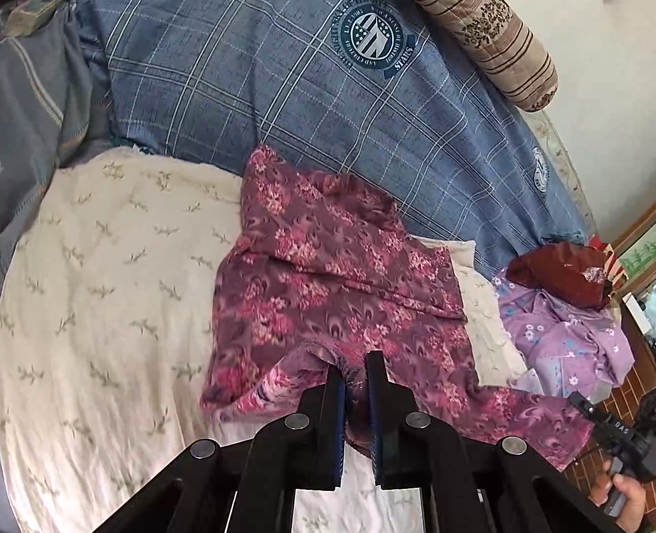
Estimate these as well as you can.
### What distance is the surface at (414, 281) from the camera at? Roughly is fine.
The surface at (414, 281) lies at roughly 17 inches from the camera.

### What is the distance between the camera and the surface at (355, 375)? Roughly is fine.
Seen from the camera, the surface at (355, 375) lies at a depth of 4 inches.

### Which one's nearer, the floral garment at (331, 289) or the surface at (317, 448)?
In the comparison between the floral garment at (331, 289) and the surface at (317, 448), the closer to the camera is the surface at (317, 448).

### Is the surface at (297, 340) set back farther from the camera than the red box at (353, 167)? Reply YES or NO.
I'd need a view that shows the red box, and this one doesn't.

